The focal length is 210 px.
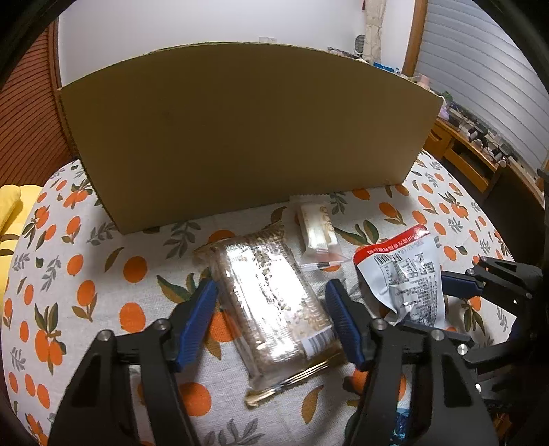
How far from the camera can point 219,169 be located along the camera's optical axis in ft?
0.415

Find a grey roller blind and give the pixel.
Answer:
(480, 58)

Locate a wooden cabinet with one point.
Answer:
[466,154]

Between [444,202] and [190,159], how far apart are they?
30.1cm

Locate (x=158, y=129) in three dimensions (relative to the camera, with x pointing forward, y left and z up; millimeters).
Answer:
(90, 60, 51)

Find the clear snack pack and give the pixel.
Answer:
(271, 305)

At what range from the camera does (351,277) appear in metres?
0.136

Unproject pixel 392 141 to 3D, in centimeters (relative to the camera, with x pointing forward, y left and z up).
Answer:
(15.6, -10.7, 7.8)

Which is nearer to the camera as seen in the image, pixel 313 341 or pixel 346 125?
pixel 313 341

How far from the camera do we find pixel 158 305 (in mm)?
109

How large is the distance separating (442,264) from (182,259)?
223 mm

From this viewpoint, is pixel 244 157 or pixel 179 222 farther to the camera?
pixel 179 222

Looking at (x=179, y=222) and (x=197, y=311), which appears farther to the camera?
(x=179, y=222)

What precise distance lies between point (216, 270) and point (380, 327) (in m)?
0.088

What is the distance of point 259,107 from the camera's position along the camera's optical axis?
0.333 feet

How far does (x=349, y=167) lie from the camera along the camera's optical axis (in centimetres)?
16.8

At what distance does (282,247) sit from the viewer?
122 millimetres

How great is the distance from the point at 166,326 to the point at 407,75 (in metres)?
2.115

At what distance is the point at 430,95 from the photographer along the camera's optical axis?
0.119 metres

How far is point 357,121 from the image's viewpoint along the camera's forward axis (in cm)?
12.9

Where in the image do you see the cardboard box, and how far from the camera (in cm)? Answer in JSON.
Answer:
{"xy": [240, 137], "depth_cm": 11.3}

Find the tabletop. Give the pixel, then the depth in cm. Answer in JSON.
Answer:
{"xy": [103, 274], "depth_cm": 11.3}
